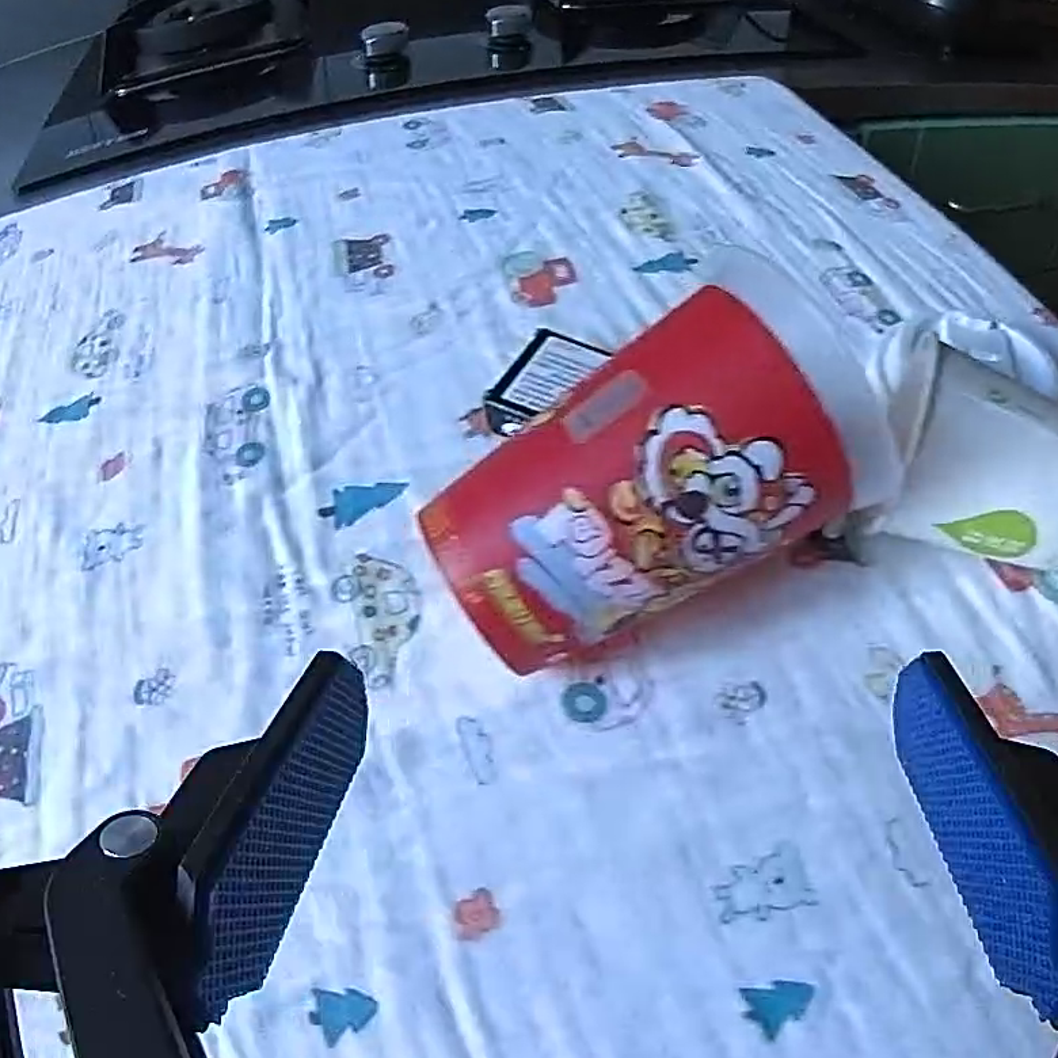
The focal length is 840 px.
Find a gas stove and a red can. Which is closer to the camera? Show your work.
Gas stove: pixel (208, 61), depth ≈ 60.8 cm
Red can: pixel (729, 434), depth ≈ 20.3 cm
Depths: 20.3 < 60.8
Closer: red can
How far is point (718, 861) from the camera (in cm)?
20.1
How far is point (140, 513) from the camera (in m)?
0.27
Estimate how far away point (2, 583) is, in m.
0.24
